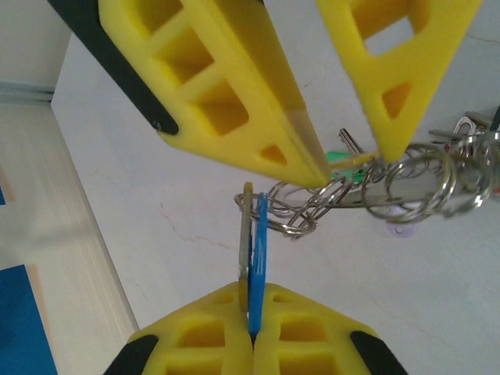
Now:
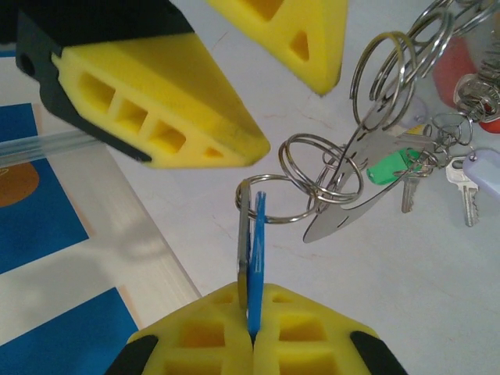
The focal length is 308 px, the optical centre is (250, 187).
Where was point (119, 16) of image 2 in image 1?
moved
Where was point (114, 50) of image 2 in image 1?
out of view
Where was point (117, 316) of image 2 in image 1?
[17, 297]
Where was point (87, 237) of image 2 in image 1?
[3, 202]
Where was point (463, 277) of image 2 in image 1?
[402, 297]
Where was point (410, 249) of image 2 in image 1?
[359, 264]
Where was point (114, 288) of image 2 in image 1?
[22, 266]
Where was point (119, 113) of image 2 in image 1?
moved
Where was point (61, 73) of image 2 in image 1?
moved
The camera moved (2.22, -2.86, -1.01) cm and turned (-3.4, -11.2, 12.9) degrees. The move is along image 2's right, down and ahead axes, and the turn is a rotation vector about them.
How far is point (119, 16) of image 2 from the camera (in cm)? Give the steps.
Same point in image 1: it moved, so can't triangulate
Depth ≈ 10.0 cm
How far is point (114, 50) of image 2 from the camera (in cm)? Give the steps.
Same point in image 1: out of view, so can't triangulate
Depth ≈ 8.9 cm
